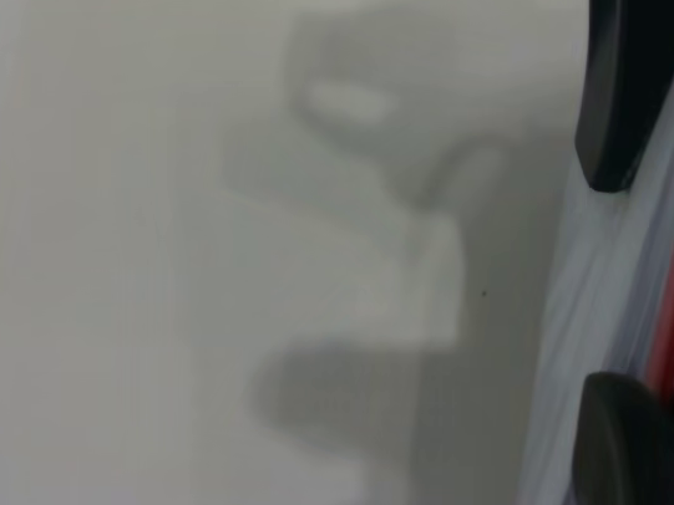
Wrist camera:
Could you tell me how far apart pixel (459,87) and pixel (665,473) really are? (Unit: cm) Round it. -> 19 centimetres
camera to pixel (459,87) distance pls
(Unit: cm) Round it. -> 27 centimetres
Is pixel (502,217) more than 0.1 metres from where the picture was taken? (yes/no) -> yes
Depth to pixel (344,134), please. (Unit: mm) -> 269 millimetres
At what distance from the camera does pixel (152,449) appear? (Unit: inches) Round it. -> 10 inches
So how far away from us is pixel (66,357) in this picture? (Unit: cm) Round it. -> 27 centimetres
